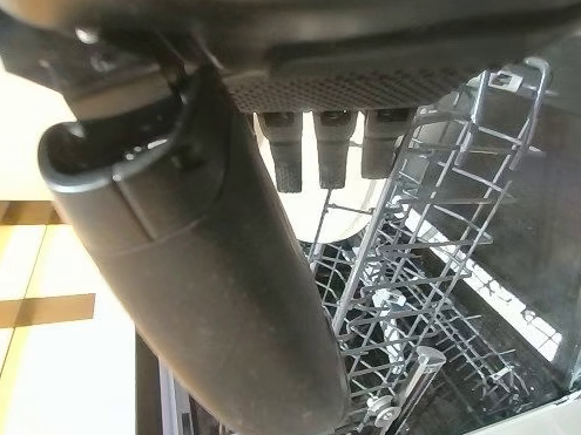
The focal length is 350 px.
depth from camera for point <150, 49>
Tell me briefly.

In this image, the depth of point <150, 49> is roughly 1.9 inches.

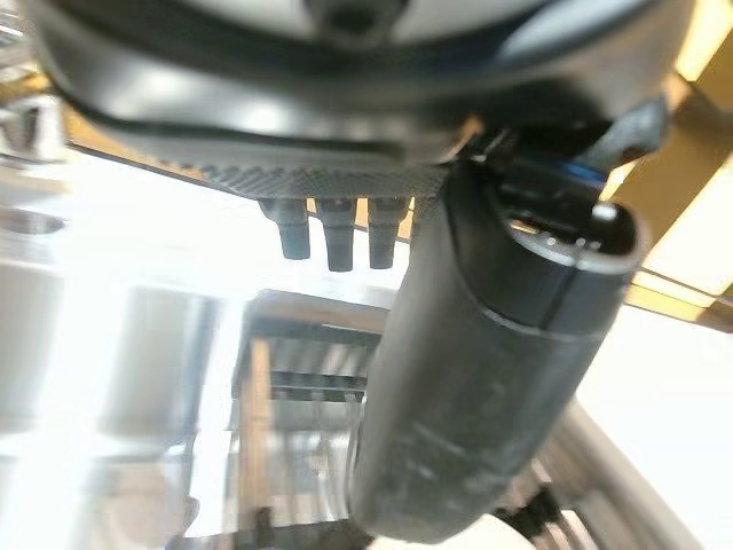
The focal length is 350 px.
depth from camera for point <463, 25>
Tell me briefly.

In this image, the depth of point <463, 25> is roughly 1.7 inches.

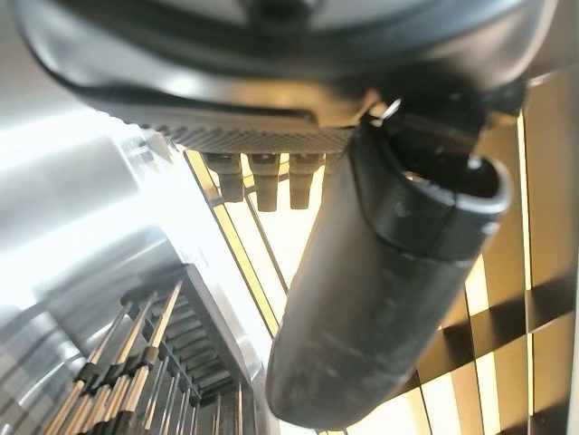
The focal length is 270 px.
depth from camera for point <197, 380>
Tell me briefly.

In this image, the depth of point <197, 380> is roughly 15.2 inches.

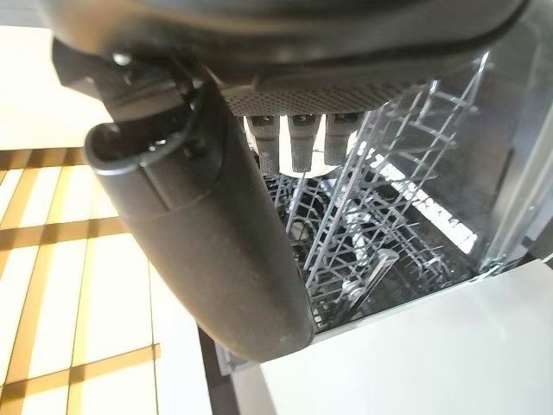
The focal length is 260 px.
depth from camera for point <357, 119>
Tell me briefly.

In this image, the depth of point <357, 119> is roughly 4.2 inches.

